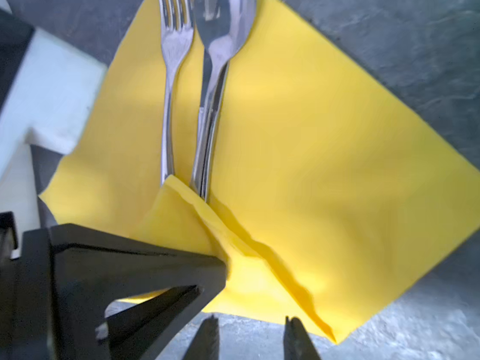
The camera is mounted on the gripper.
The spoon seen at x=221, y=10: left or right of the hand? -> left
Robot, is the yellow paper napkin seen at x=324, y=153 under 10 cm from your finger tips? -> Yes
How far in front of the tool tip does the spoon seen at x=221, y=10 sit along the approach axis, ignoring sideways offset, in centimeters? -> 9.2
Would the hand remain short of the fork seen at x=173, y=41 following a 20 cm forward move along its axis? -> No
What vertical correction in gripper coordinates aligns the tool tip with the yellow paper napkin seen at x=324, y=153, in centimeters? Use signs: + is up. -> 3.3
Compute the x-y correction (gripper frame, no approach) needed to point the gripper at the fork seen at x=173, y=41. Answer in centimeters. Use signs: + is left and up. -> (4.1, 7.4)
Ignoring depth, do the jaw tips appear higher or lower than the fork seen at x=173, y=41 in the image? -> Lower
